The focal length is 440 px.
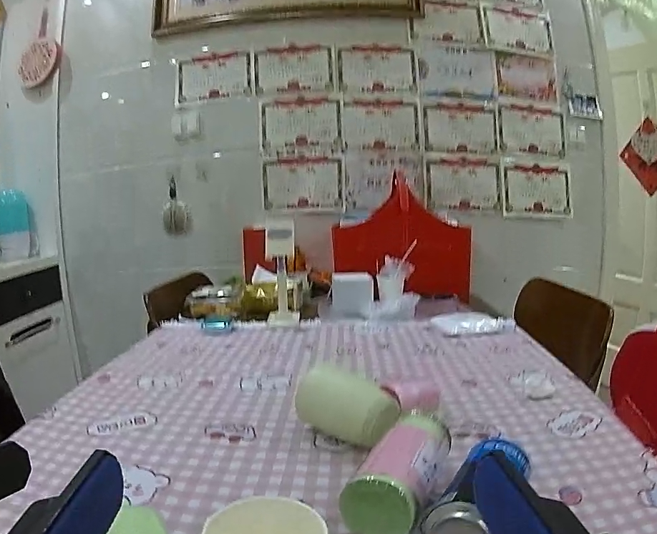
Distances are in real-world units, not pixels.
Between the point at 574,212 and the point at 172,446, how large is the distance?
1515 mm

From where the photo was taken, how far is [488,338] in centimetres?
86.2

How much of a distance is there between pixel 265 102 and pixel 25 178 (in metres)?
1.019

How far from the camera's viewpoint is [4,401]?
923mm

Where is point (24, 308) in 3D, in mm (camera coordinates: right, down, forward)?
(-1070, 113, 1294)

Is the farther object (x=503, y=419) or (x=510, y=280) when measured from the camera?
(x=510, y=280)

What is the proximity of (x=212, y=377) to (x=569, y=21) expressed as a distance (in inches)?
68.42

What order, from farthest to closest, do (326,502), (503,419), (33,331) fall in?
1. (33,331)
2. (503,419)
3. (326,502)

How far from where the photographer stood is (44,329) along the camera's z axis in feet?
4.564

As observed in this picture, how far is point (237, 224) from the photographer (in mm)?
1501

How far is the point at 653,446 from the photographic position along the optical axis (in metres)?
0.569

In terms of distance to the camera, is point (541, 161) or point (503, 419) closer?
point (503, 419)

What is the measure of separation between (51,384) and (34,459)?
123.2 centimetres

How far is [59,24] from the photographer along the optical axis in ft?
4.543

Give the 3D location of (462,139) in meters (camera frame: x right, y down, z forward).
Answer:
(0.458, -0.445, 1.426)

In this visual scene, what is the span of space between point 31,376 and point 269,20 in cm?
152.3

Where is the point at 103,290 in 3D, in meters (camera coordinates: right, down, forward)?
(-0.867, 0.069, 1.555)

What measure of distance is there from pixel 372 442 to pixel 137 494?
9.98 inches

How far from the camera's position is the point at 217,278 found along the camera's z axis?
1.528 m

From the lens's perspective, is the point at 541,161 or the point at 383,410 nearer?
the point at 383,410

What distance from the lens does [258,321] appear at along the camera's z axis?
3.355ft

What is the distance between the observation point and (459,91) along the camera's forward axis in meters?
1.403

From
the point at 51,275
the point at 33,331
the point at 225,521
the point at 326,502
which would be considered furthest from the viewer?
the point at 51,275
